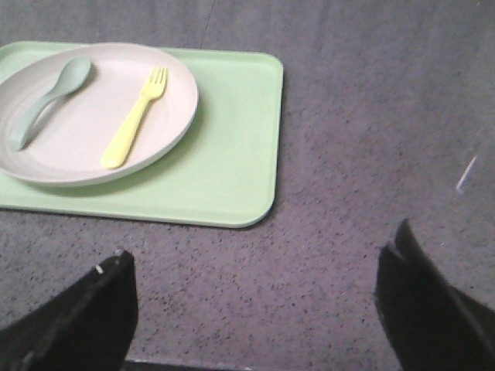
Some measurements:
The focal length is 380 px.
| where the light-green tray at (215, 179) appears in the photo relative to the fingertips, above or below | above |
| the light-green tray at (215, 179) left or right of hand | left |
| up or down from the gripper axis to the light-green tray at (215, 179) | down |
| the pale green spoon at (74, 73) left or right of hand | left |
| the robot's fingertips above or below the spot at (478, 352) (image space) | above |
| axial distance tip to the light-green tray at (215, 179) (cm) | 24.3 |
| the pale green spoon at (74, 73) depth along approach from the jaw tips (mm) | 378 |
